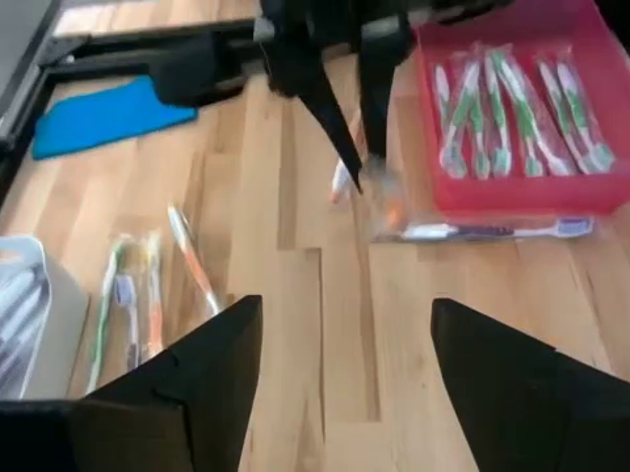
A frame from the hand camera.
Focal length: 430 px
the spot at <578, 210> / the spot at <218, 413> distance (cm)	39.8
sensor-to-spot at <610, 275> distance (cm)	36.1
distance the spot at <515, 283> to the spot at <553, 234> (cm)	6.1
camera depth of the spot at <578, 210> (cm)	37.7
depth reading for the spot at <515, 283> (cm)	36.6
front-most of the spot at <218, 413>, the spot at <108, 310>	spot at <218, 413>
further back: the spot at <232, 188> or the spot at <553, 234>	spot at <232, 188>
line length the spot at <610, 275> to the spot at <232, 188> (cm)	35.9
